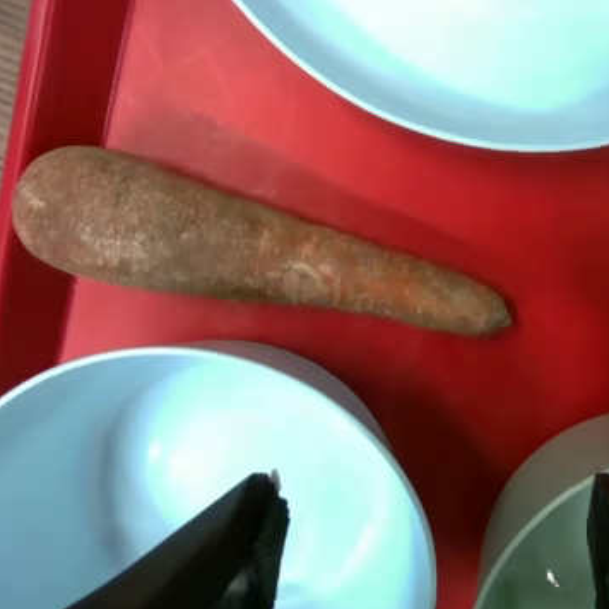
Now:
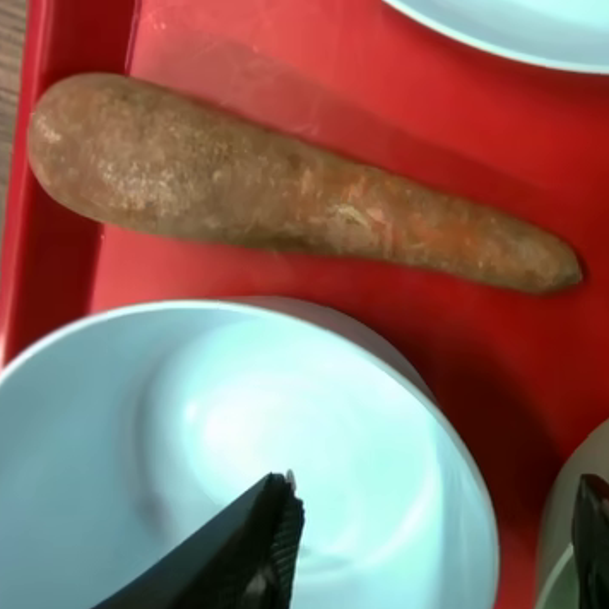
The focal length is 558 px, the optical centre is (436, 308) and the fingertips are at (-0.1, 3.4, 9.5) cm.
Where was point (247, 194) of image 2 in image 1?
[211, 252]
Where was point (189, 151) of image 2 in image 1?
[159, 215]
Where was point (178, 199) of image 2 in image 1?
[149, 256]
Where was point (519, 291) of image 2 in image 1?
[454, 334]
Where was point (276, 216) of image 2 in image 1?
[237, 271]
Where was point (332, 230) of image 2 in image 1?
[287, 283]
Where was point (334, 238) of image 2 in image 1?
[289, 290]
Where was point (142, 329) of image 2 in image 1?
[114, 373]
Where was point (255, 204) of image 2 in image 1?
[219, 260]
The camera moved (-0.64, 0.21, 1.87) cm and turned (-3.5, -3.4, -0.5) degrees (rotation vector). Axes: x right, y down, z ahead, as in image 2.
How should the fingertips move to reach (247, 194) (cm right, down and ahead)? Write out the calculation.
In image 1: (211, 252)
Lens distortion: small
Without the rotation = (211, 252) rotated by (3.5, 3.4, 0.5) degrees = (248, 217)
Parallax in y = 217 - 194 = 23 px
Pixels from centre = 217 - 308 = -91 px
Depth = (focal length * move down - pixels from centre * move ahead) / parallax = (558 * 0.21 - (-91) * 1.87) / 23 = (117.18 - (-170.17)) / 23 = 287.35 / 23 = 12.5 cm
Right of the camera = (x - centre x) * depth / focal length = (247 - 436) * 12.5 / 558 = -4.2 cm
Down from the camera = (y - centre y) * depth / focal length = (194 - 308) * 12.5 / 558 = -2.6 cm
Offset = (right, down, depth) - fingertips = (-4.2, -2.6, 12.5) - (-0.1, 3.4, 9.5) = (-4.1, -6.0, 3.0) cm
Between the fingers? no
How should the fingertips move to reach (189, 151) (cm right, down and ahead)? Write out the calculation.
In image 1: (159, 215)
Lens distortion: small
Without the rotation = (159, 215) rotated by (3.5, 3.4, 0.5) degrees = (197, 180)
Parallax in y = 180 - 151 = 29 px
Pixels from centre = 180 - 308 = -128 px
Depth = (focal length * move down - pixels from centre * move ahead) / parallax = (558 * 0.21 - (-128) * 1.87) / 29 = (117.18 - (-239.36)) / 29 = 356.54 / 29 = 12.3 cm
Right of the camera = (x - centre x) * depth / focal length = (189 - 436) * 12.3 / 558 = -5.4 cm
Down from the camera = (y - centre y) * depth / focal length = (151 - 308) * 12.3 / 558 = -3.5 cm
Offset = (right, down, depth) - fingertips = (-5.4, -3.5, 12.3) - (-0.1, 3.4, 9.5) = (-5.3, -6.9, 2.8) cm
Between the fingers? no
